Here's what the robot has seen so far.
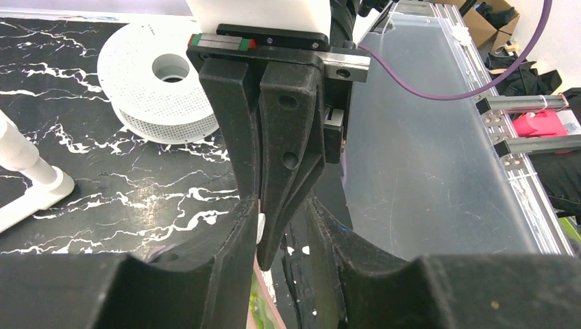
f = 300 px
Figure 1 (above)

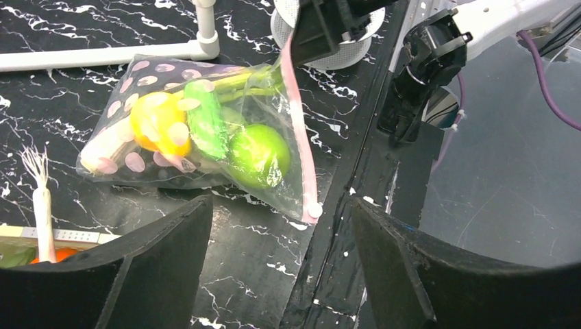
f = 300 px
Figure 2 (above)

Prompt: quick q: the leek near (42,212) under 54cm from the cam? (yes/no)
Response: yes

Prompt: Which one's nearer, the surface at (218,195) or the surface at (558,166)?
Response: the surface at (218,195)

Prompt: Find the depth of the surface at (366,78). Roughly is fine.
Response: 55cm

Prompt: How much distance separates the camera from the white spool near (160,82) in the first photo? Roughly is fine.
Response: 44cm

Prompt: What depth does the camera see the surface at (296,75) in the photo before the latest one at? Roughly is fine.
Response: 12cm

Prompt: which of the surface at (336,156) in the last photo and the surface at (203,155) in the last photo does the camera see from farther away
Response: the surface at (336,156) in the last photo

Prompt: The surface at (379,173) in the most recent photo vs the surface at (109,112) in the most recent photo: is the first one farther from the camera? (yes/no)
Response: yes

